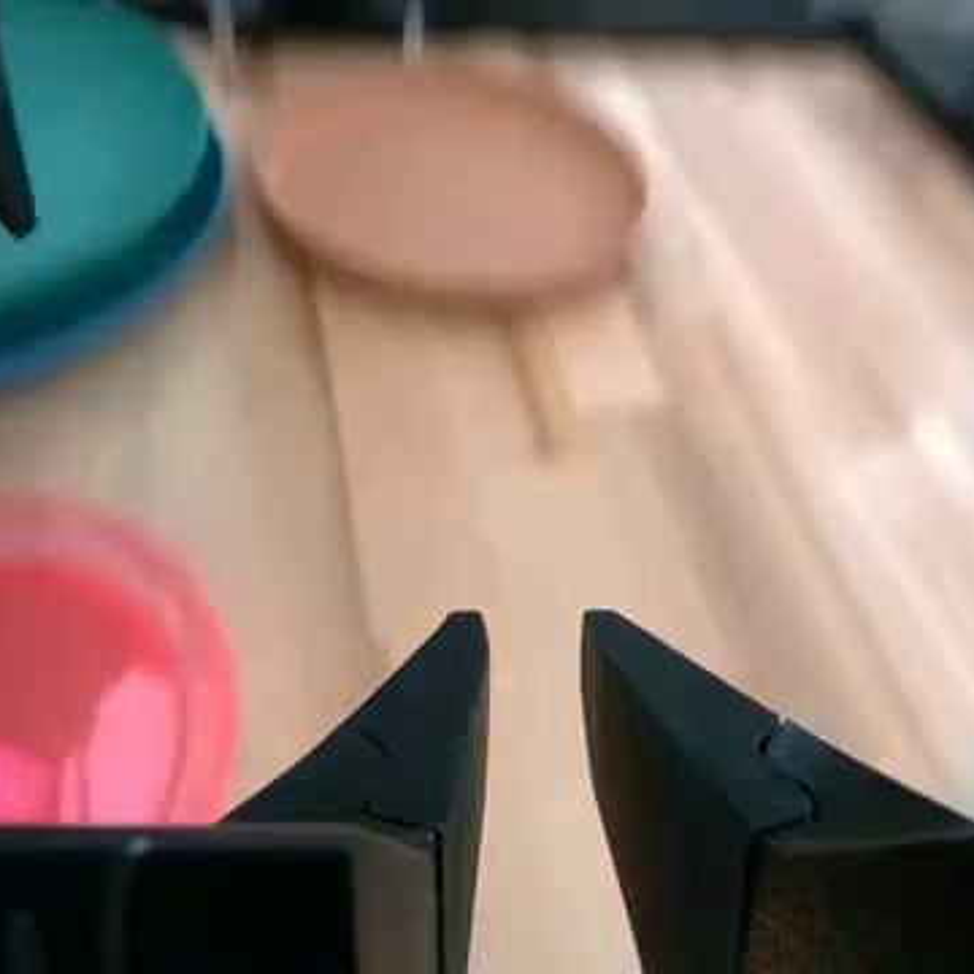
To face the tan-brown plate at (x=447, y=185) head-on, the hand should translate 1.9 cm to the left and 4.6 cm up.
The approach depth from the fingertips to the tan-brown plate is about 35.8 cm.
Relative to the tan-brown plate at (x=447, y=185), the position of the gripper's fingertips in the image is lower.
